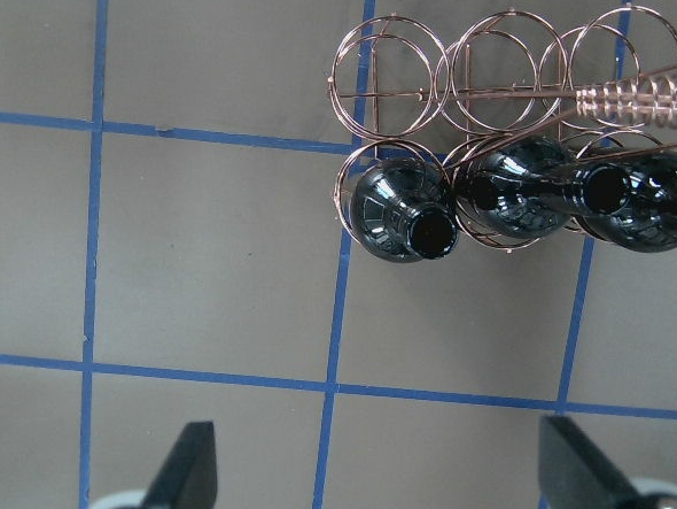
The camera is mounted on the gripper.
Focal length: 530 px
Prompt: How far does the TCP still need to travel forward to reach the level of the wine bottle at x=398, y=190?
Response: I'd say 0.191 m.

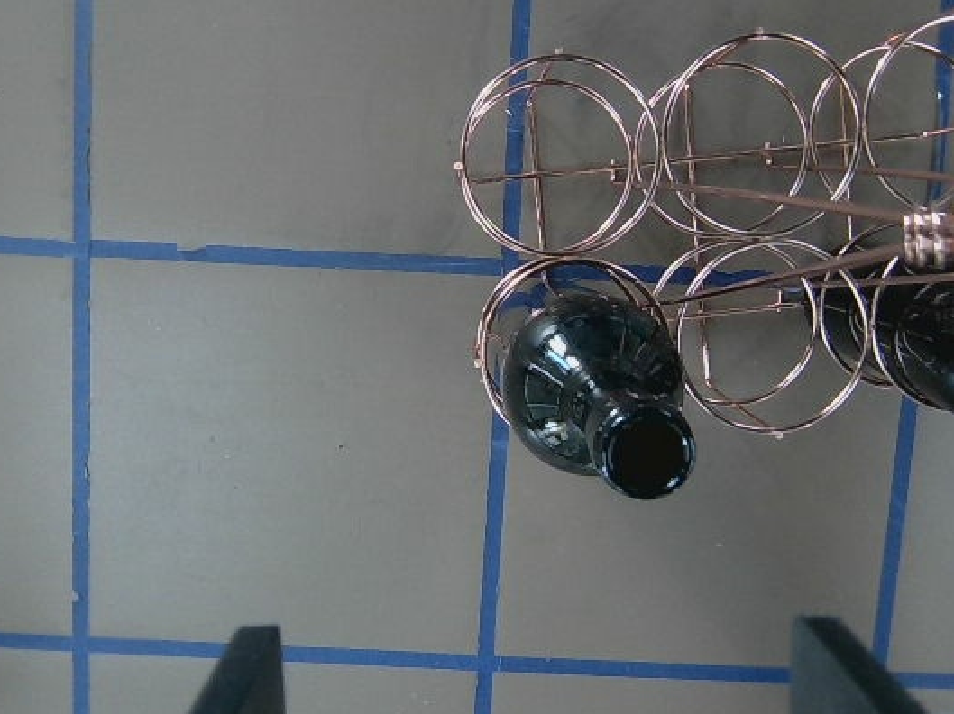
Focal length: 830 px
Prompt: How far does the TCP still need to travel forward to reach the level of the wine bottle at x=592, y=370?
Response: I'd say 0.147 m.

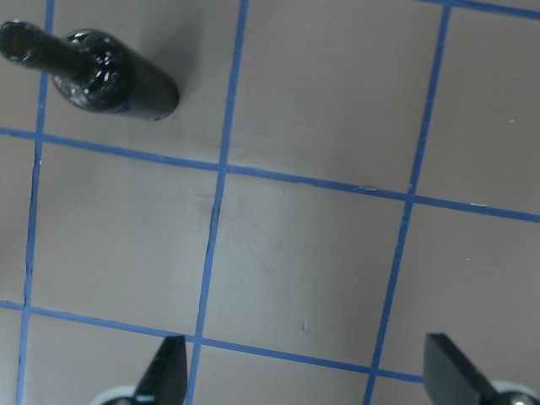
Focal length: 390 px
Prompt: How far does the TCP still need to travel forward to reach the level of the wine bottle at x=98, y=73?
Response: I'd say 0.174 m.

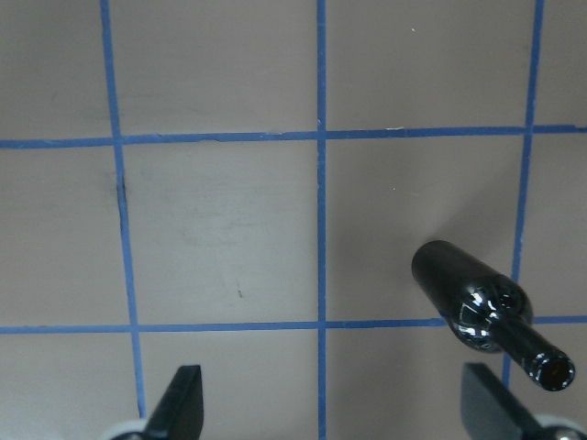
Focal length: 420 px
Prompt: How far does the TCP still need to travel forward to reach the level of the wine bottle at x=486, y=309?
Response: I'd say 0.195 m.

